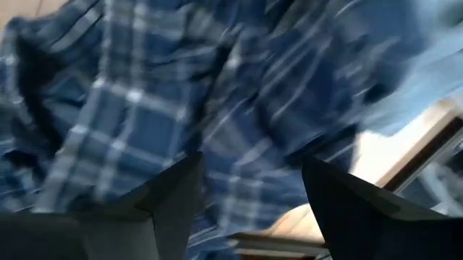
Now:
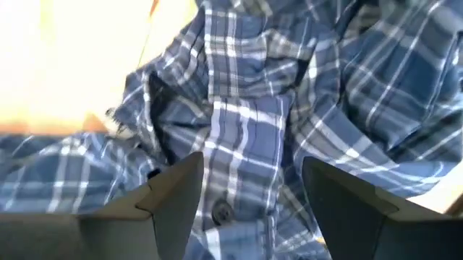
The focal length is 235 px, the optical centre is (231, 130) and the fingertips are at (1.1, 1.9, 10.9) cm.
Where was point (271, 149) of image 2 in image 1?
[162, 142]
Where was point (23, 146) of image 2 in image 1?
out of view
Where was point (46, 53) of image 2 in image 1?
out of view
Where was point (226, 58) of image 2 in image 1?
[130, 30]
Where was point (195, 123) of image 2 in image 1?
[84, 100]
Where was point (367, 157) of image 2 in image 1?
[268, 160]
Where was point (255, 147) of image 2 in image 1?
[140, 138]
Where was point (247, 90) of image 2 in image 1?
[151, 72]
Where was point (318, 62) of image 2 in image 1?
[242, 51]
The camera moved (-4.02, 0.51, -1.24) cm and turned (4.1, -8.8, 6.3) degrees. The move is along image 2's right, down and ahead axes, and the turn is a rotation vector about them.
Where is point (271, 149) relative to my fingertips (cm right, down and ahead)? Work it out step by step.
Match in image 1: (162, 142)
Lens distortion: small
Without the rotation = (162, 142) rotated by (-4.1, 8.8, -6.3) degrees = (202, 164)
Disparity in x = 202 - 271 = -69 px
Pixels from centre = 202 - 231 = -29 px
Depth = (focal length * move right - pixels from centre * move ahead) / disparity = (235 * (-4.02) - (-29) * (-1.24)) / (-69) = (-944.7 - 35.96) / (-69) = -980.66 / (-69) = 14.2 cm
Right of the camera = (x - centre x) * depth / focal length = (271 - 231) * 14.2 / 235 = 2.4 cm
Down from the camera = (y - centre y) * depth / focal length = (149 - 130) * 14.2 / 235 = 1.1 cm
Offset = (right, down, depth) - fingertips = (2.4, 1.1, 14.2) - (1.1, 1.9, 10.9) = (1.3, -0.8, 3.3) cm
Is that point where the fingertips would close? no
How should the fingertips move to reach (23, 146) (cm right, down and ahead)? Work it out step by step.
Match in image 1: out of view, so can't triangulate
Depth by eye ~ 19.8 cm
Right of the camera ~ -17.7 cm
Down from the camera ~ 1.4 cm
Offset = (right, down, depth) - fingertips = (-17.7, 1.4, 19.8) - (1.1, 1.9, 10.9) = (-18.8, -0.5, 8.9) cm
Is that point where the fingertips would close? no
